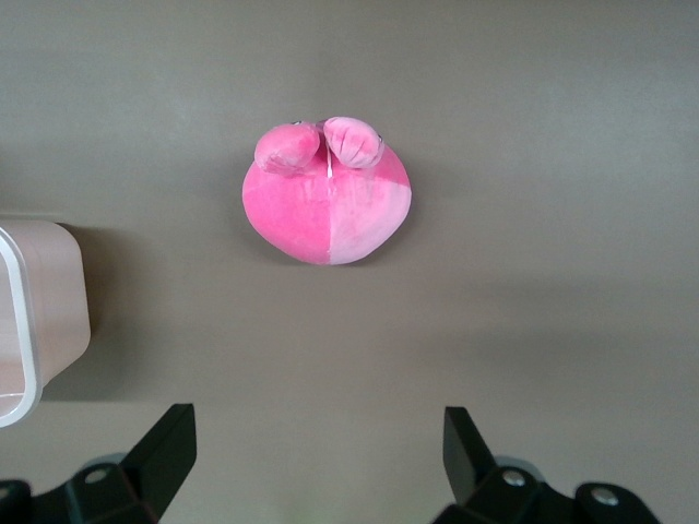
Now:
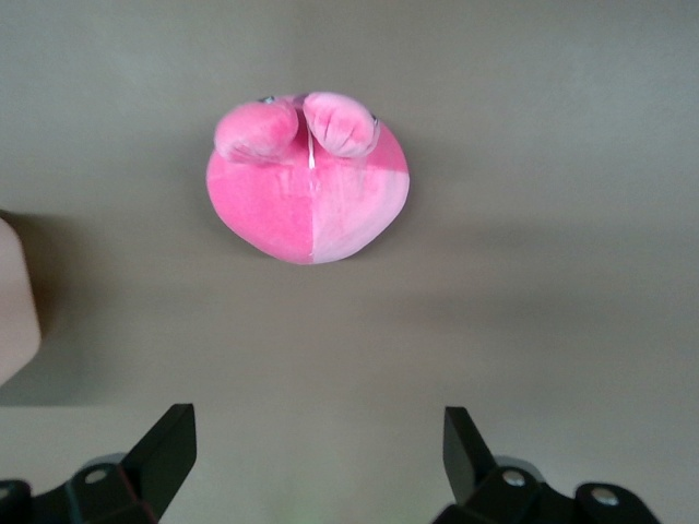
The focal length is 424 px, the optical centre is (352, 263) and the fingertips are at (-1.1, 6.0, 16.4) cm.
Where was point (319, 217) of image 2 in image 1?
[335, 217]
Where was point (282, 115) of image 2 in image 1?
[307, 133]
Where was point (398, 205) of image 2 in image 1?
[402, 214]
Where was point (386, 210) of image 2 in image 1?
[391, 216]
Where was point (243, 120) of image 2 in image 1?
[278, 136]
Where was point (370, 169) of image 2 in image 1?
[377, 180]
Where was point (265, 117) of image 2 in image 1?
[295, 134]
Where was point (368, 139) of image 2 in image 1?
[374, 151]
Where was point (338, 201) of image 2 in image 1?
[350, 205]
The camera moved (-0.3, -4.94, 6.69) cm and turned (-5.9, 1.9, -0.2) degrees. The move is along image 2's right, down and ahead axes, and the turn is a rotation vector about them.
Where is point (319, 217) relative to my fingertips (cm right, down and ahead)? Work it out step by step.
In image 1: (335, 217)
Lens distortion: small
Corrected for the turn = (335, 217) rotated by (5.9, -1.9, 0.2) degrees = (321, 172)
Disparity in y = 172 − 217 = -45 px
Pixels from centre = 172 − 263 = -91 px
Depth = (focal length × move down − pixels from centre × move ahead) ÷ disparity = (424 × (-4.94) − (-91) × 6.69) ÷ (-45) = (-2094.56 − (-608.79)) ÷ (-45) = -1485.77 ÷ (-45) = 33.0 cm
Right of the camera = (x − centre x) × depth ÷ focal length = (319 − 352) × 33.0 ÷ 424 = -2.6 cm
Down from the camera = (y − centre y) × depth ÷ focal length = (217 − 263) × 33.0 ÷ 424 = -3.6 cm
From the fingertips = (right, down, depth) − fingertips = (-2.6, -3.6, 33.0) − (-1.1, 6.0, 16.4) = (-1.5, -9.6, 16.6) cm
Is that point where the fingertips would close? no
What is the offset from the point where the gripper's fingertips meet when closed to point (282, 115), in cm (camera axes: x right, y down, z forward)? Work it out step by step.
In image 1: (307, 133)
Lens distortion: small
Corrected for the turn = (307, 133) rotated by (5.9, -1.9, 0.2) degrees = (291, 83)
Disparity in y = 83 − 115 = -32 px
Pixels from centre = 83 − 263 = -180 px
Depth = (focal length × move down − pixels from centre × move ahead) ÷ disparity = (424 × (-4.94) − (-180) × 6.69) ÷ (-32) = (-2094.56 − (-1204.2)) ÷ (-32) = -890.36 ÷ (-32) = 27.8 cm
Right of the camera = (x − centre x) × depth ÷ focal length = (282 − 352) × 27.8 ÷ 424 = -4.6 cm
Down from the camera = (y − centre y) × depth ÷ focal length = (115 − 263) × 27.8 ÷ 424 = -9.7 cm
From the fingertips = (right, down, depth) − fingertips = (-4.6, -9.7, 27.8) − (-1.1, 6.0, 16.4) = (-3.5, -15.7, 11.4) cm
Is that point where the fingertips would close? no
